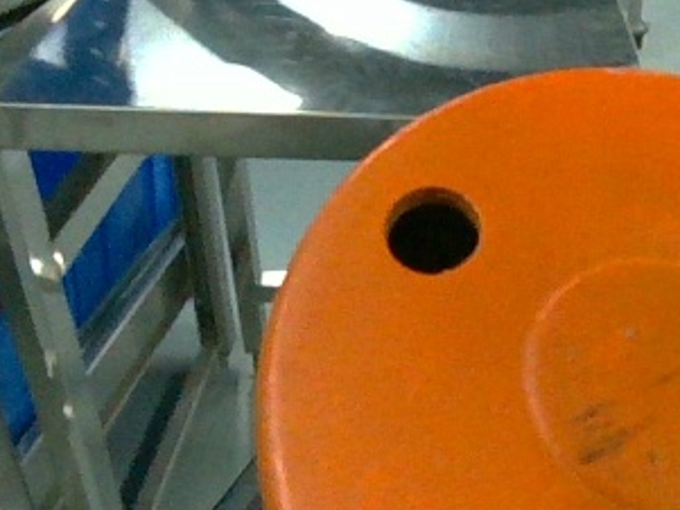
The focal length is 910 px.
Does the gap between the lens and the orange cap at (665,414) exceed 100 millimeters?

No.

